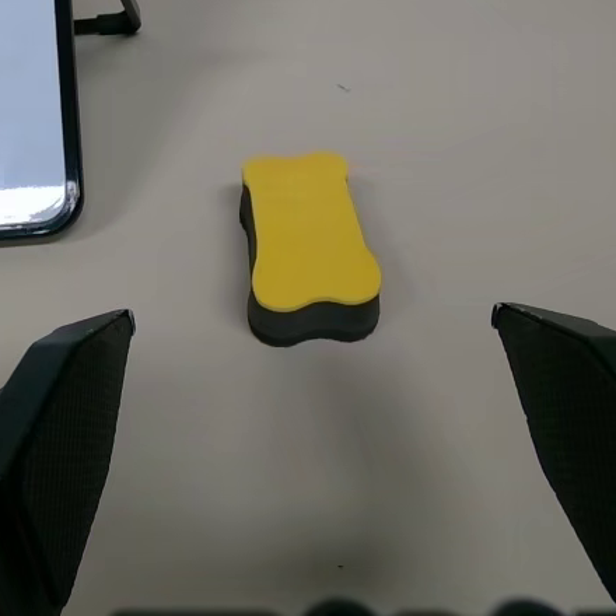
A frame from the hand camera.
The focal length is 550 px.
Could you tell me the width of the eraser at <308, 244>?
Answer:
Approximately 1.4 inches
Tell me the distance between the camera and the eraser at <308, 244>.
Answer:
Approximately 6.4 inches
